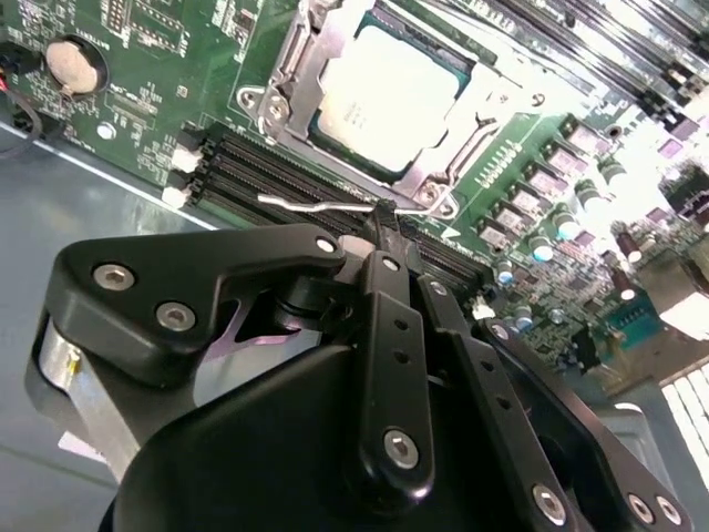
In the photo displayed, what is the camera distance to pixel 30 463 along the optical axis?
0.121 m

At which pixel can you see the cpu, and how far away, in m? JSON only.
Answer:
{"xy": [382, 93], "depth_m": 0.157}

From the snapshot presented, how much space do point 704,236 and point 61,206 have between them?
0.874 ft

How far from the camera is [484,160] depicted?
17.6 centimetres

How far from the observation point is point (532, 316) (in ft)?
0.739

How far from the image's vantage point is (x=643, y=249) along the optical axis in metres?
0.188

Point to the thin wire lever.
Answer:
(305, 207)

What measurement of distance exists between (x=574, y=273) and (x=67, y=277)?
7.92 inches

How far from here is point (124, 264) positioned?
7.5 cm

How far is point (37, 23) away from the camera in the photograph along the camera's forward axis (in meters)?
0.168

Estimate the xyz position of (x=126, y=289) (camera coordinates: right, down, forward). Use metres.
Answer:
(-0.036, 0.004, 0.070)

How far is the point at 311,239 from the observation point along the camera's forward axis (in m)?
0.110

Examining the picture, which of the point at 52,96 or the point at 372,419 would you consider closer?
the point at 372,419

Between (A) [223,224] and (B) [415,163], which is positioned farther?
(A) [223,224]

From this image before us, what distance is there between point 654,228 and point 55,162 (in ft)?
0.852

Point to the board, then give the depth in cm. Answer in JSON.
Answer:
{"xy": [143, 67], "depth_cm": 17.2}

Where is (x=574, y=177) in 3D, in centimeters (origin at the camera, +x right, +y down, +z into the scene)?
(8.8, -3.4, 17.4)

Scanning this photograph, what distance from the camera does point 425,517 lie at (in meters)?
0.062

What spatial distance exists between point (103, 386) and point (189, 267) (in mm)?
25
